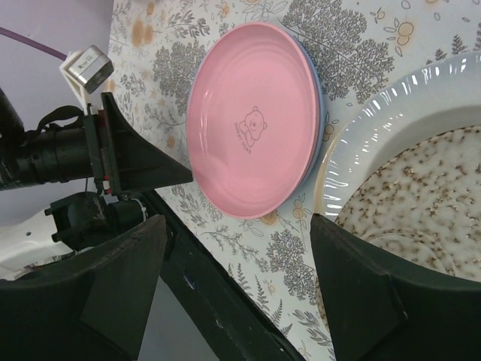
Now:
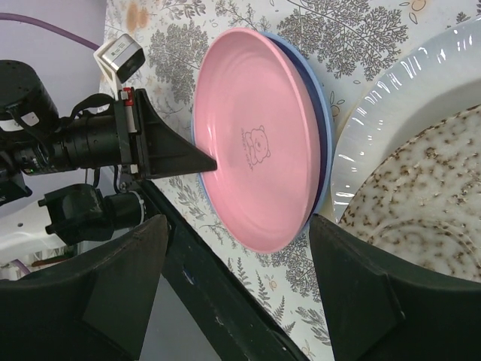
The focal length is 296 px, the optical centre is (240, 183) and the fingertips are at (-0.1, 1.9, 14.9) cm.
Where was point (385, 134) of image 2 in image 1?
[369, 155]
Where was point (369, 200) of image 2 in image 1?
[356, 212]
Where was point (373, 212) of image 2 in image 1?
[359, 222]
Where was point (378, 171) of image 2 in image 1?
[363, 186]
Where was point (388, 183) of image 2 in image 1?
[373, 197]
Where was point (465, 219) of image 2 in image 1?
[437, 229]
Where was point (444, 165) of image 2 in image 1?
[419, 182]
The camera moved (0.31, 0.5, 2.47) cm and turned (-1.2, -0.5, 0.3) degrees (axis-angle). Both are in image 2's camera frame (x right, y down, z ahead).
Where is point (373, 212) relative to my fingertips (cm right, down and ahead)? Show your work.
Same point in image 1: (359, 222)
Lens distortion: small
Corrected for the turn = (359, 222) rotated by (1.2, 0.5, -0.3) degrees = (362, 215)
Disparity in x = 362 - 373 = -11 px
Pixels from centre = 362 - 240 = 122 px
Depth = (focal length * move right - pixels from centre * move ahead) / disparity = (296 * 0.31 - 122 * 2.47) / (-11) = (91.76 - 301.34) / (-11) = -209.58 / (-11) = 19.1 cm
Right of the camera = (x - centre x) * depth / focal length = (373 - 240) * 19.1 / 296 = 8.6 cm
Down from the camera = (y - centre y) * depth / focal length = (212 - 183) * 19.1 / 296 = 1.9 cm
Offset = (right, down, depth) - fingertips = (8.6, 1.9, 19.1) - (-0.1, 1.9, 14.9) = (8.7, 0.0, 4.2) cm
Would closing now pinch that exact spot? no
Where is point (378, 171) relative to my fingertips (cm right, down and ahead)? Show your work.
Same point in image 1: (363, 186)
Lens distortion: small
Corrected for the turn = (363, 186) rotated by (1.2, 0.5, -0.3) degrees = (366, 179)
Disparity in x = 366 - 378 = -12 px
Pixels from centre = 366 - 240 = 126 px
Depth = (focal length * move right - pixels from centre * move ahead) / disparity = (296 * 0.31 - 126 * 2.47) / (-12) = (91.76 - 311.22) / (-12) = -219.46 / (-12) = 18.3 cm
Right of the camera = (x - centre x) * depth / focal length = (378 - 240) * 18.3 / 296 = 8.5 cm
Down from the camera = (y - centre y) * depth / focal length = (171 - 183) * 18.3 / 296 = -0.7 cm
Offset = (right, down, depth) - fingertips = (8.5, -0.7, 18.3) - (-0.1, 1.9, 14.9) = (8.6, -2.6, 3.4) cm
Would closing now pinch that exact spot? no
